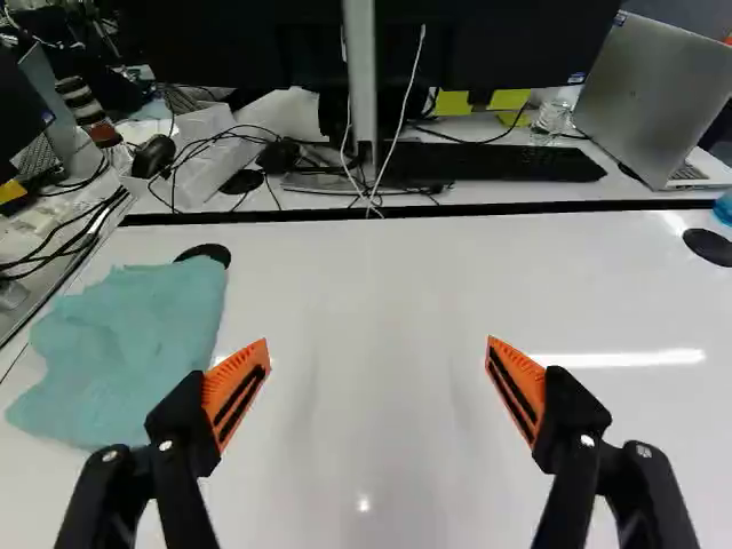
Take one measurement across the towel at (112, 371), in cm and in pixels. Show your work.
Real size ≈ 23.6 cm
Edge pixels: (88, 450), (145, 265)
Size in the image = sqrt((145 - 88)^2 + (450 - 265)^2) = 194 px
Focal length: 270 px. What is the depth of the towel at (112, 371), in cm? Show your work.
Depth = focal length * real size / size in the image = 270 * 23.6 / 194 = 32.8 cm
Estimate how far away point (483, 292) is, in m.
0.380
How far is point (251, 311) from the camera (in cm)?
35.6
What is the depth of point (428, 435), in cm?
27.3
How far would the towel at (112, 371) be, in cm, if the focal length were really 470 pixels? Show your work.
Depth = focal length * real size / size in the image = 470 * 23.6 / 194 = 57.2 cm
